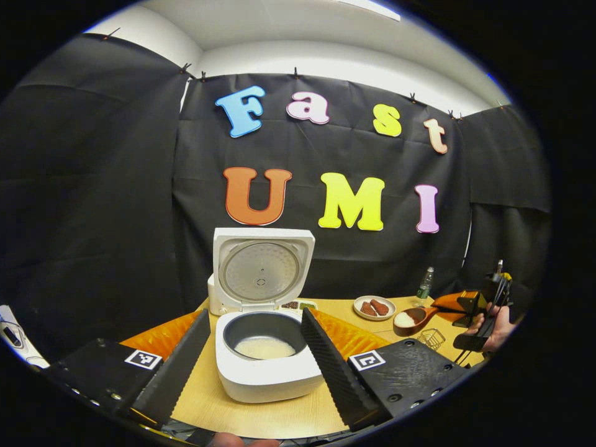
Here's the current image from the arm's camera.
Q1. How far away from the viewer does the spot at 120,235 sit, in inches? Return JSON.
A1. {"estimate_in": 20.4}

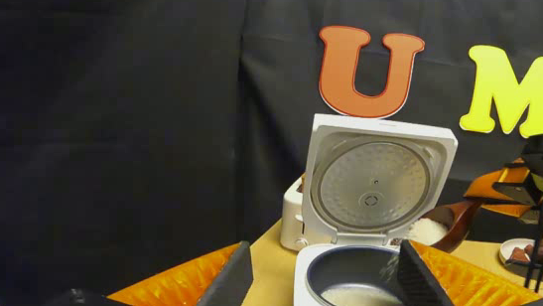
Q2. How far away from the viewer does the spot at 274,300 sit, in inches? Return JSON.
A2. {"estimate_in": 20.3}

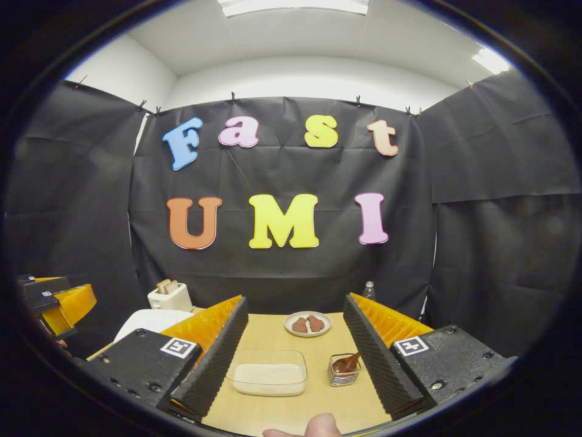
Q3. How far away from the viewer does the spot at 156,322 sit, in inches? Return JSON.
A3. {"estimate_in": 16.0}

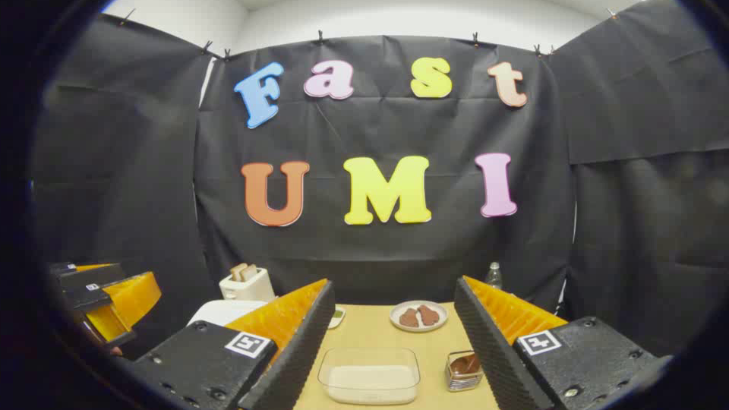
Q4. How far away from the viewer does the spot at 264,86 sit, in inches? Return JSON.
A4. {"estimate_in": 37.4}

